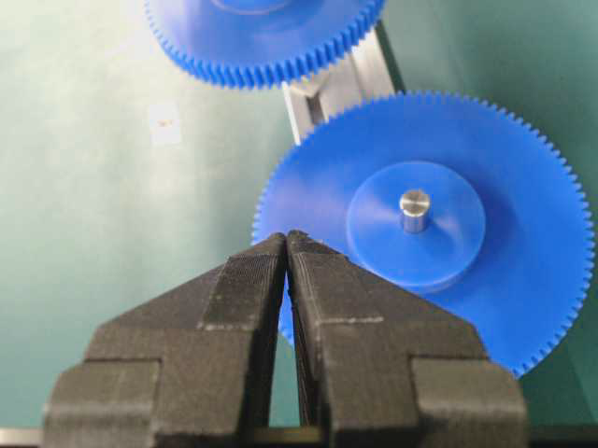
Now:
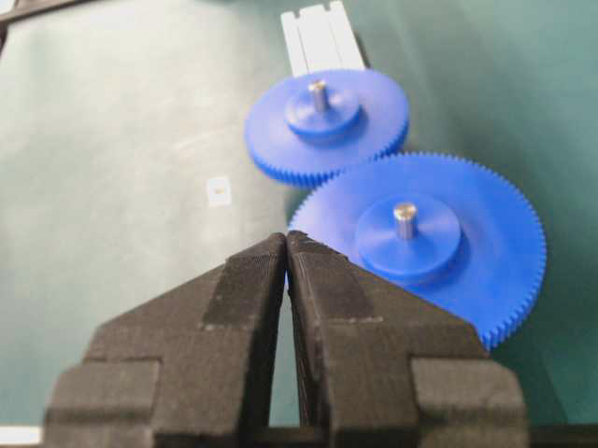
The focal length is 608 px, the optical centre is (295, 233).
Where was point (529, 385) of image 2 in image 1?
[556, 396]
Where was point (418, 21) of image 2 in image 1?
out of view
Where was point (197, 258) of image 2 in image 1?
[144, 219]
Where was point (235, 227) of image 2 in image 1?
[189, 175]
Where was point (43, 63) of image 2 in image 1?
out of view
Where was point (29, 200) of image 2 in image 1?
out of view
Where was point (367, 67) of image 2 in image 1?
out of view
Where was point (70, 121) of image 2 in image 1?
out of view
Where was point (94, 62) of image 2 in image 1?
out of view
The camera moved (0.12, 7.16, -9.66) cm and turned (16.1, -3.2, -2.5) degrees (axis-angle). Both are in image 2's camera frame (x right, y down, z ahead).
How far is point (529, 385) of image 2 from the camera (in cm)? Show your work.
Match in image 1: (556, 396)
Lens distortion: small
With the camera's turn undone = (556, 396) rotated by (-16.1, 3.2, 2.5) degrees = (623, 623)
Disparity in y = 623 - 385 = 238 px
Pixels from centre = 623 - 233 = 390 px
Depth = (focal length × move down - pixels from centre × move ahead) / disparity = (608 × 7.16 - 390 × (-9.66)) / 238 = (4353.28 - (-3767.4)) / 238 = 8120.68 / 238 = 34.1 cm
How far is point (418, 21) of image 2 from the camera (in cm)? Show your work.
Match in image 1: out of view, so can't triangulate
Depth ≈ 59.1 cm
